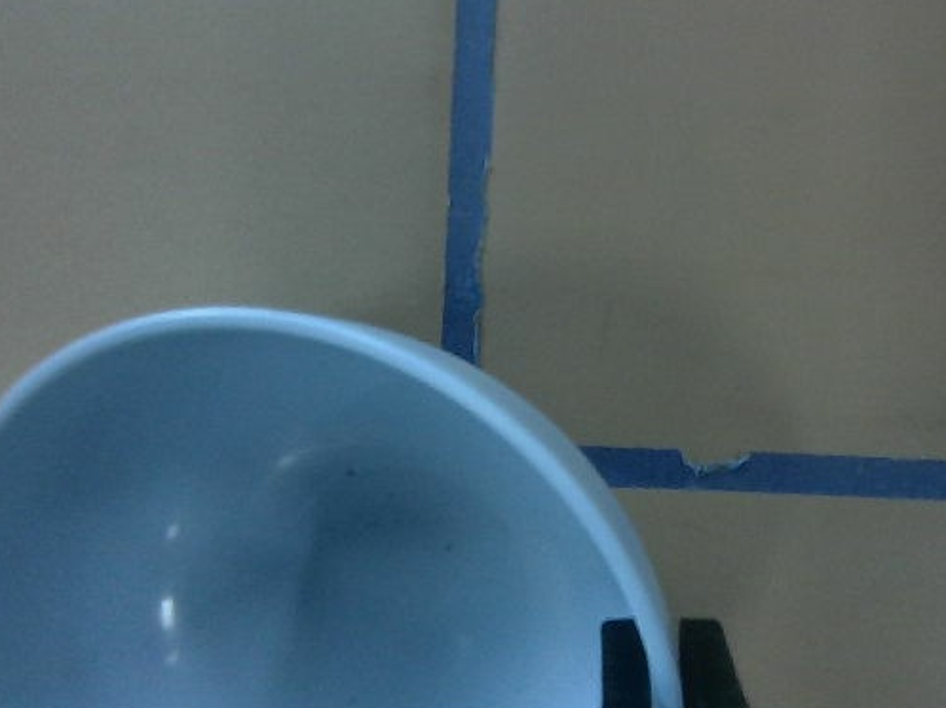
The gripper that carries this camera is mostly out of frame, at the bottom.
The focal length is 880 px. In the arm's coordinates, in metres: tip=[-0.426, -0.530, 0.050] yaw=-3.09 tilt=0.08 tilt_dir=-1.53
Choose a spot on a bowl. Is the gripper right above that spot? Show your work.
Bowl: pixel (264, 566)
Spot straight below the gripper: (660, 675)
Gap right in the image: about -0.088 m
Gap up in the image: about 0.010 m
Image right, in the arm's axes = (cos(yaw), sin(yaw)) = (cos(-3.09), sin(-3.09)) = (-0.999, -0.052)
Image up, in the arm's axes = (-sin(yaw), cos(yaw)) = (0.052, -0.999)
Move = gap right * image right + gap up * image up = -0.088 * (-0.999, -0.052) + 0.010 * (0.052, -0.999) = (0.088, -0.005) m
Target = tip + move = (-0.426, -0.530) + (0.088, -0.005) = (-0.338, -0.535) m
Length of the move = sqrt(0.088^2 + (-0.005)^2) = 0.088 m
Lined up (within 0.02 m)? 0.088 >= 0.02, so no
